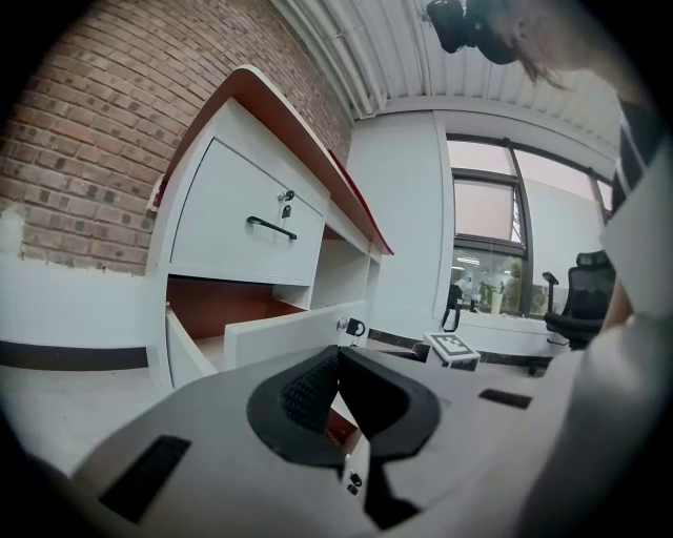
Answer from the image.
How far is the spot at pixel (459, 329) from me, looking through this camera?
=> That's 105.0cm.
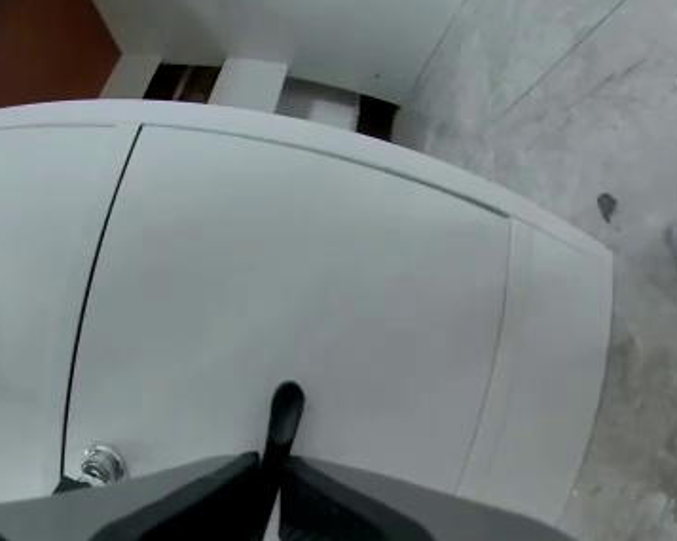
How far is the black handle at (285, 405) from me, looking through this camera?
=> That's 10.5cm.
